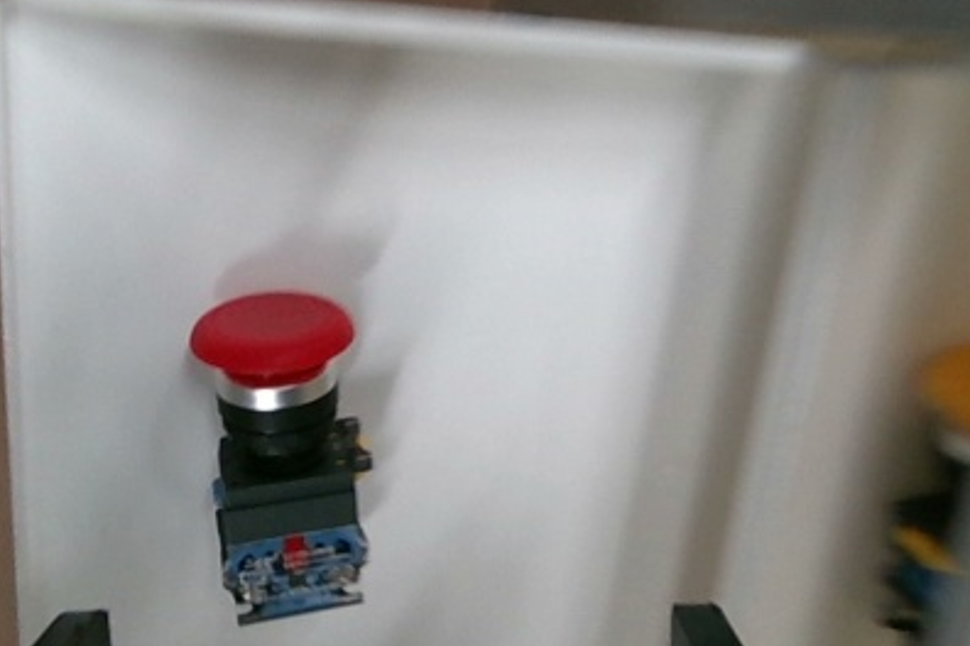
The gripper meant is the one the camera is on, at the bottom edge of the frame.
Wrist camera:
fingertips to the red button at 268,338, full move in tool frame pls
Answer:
30 mm to the left, 41 mm up, 52 mm forward.
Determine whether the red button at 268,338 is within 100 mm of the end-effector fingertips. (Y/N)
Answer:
Y.
